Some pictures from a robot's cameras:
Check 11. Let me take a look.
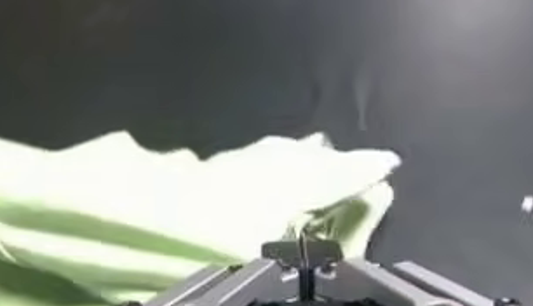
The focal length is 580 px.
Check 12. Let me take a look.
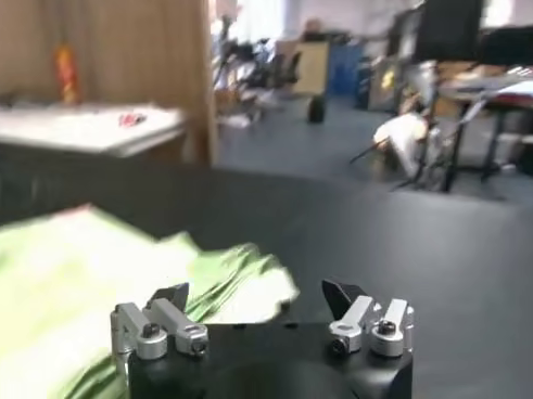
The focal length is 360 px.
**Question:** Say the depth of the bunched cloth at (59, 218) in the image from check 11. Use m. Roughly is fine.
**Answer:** 0.24 m

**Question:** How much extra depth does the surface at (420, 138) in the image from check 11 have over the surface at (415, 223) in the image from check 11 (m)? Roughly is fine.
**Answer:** 0.04 m

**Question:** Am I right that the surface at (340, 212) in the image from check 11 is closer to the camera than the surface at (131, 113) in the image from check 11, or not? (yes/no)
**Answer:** yes

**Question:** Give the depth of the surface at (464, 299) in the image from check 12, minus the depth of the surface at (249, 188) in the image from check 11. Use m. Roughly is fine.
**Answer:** 0.07 m

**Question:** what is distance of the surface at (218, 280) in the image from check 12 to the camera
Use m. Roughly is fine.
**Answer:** 0.35 m

